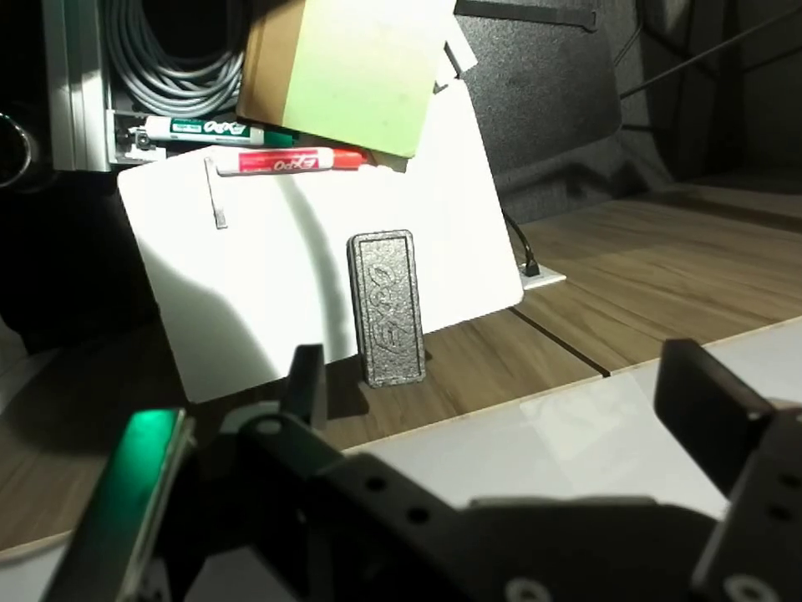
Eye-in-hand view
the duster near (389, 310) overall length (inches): 5.0
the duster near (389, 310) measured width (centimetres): 5.5
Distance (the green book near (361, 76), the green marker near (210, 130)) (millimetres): 130
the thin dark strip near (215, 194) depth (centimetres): 49.9
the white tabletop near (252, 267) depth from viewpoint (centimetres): 51.2
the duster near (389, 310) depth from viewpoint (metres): 0.508
